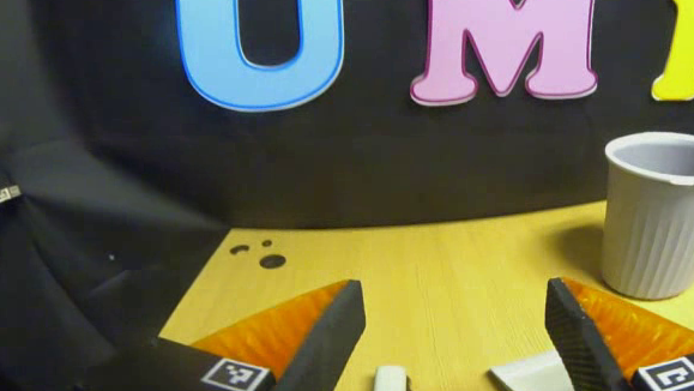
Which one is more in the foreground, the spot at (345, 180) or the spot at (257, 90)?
spot at (257, 90)
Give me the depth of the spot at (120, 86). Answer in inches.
26.4
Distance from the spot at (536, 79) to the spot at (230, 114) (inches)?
22.4
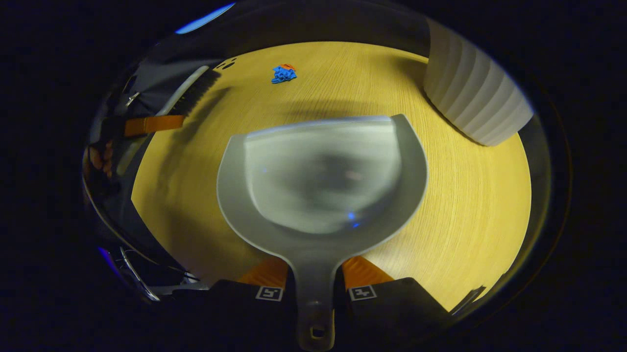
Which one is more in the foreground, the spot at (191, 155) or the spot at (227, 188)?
spot at (227, 188)
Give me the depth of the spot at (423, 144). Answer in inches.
5.7
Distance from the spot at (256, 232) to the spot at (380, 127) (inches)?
6.7
